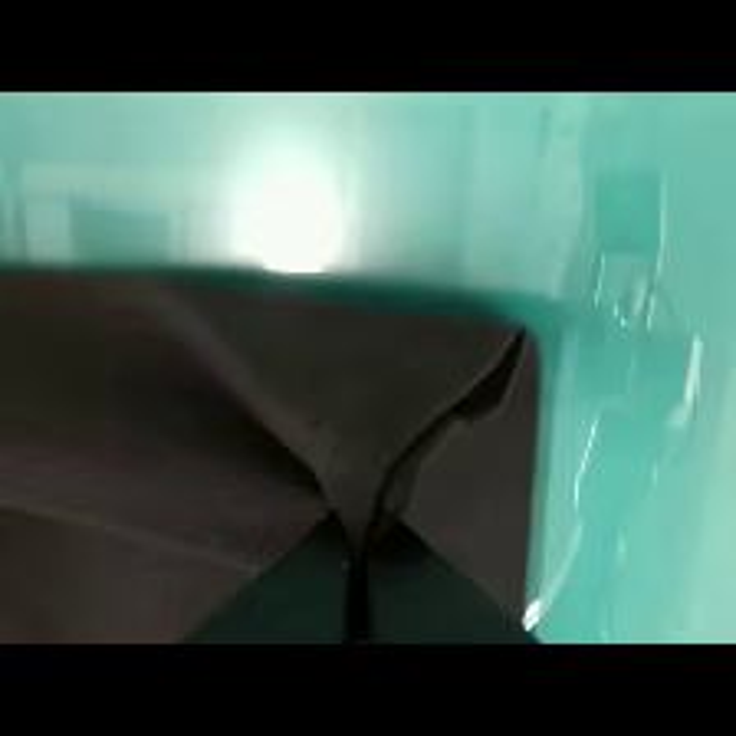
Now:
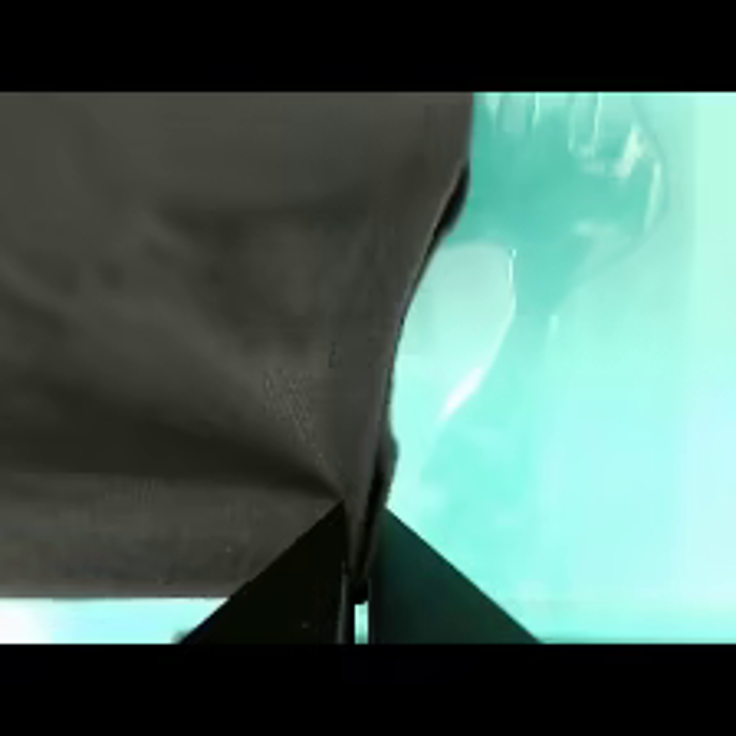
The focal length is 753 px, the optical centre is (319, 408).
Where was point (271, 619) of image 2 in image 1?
on the gripper
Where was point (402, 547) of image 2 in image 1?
on the gripper
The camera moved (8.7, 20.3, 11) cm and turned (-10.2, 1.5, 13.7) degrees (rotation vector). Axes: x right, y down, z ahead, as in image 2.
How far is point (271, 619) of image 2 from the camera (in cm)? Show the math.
Same point in image 1: it moves with the camera, so can't triangulate
Estimated depth ≈ 10.9 cm
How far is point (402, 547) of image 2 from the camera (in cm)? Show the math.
Same point in image 1: it moves with the camera, so can't triangulate
Estimated depth ≈ 13.8 cm
